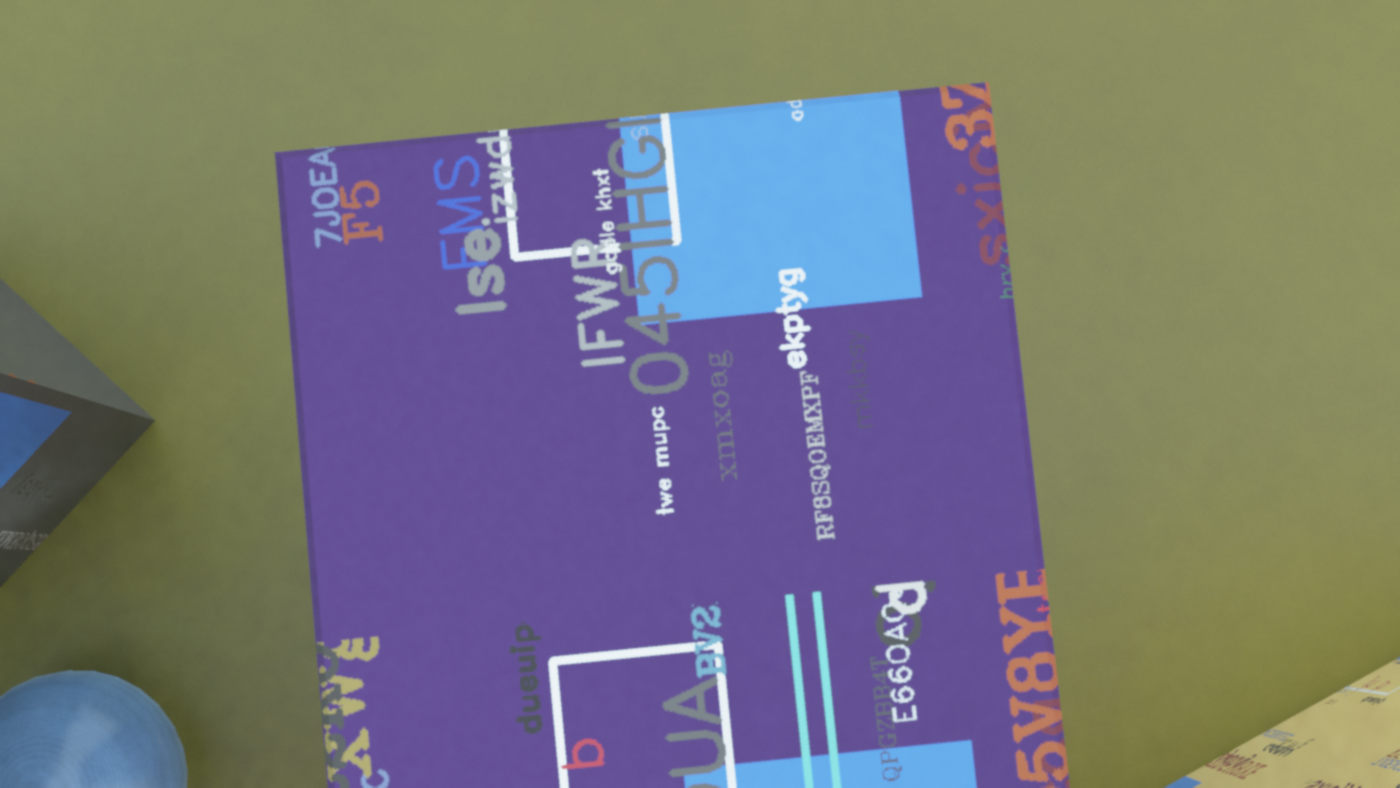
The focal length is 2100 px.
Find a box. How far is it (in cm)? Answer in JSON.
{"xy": [671, 453], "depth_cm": 19.9}
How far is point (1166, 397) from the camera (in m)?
0.382
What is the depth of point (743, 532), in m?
0.199
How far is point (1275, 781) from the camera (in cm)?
33.5
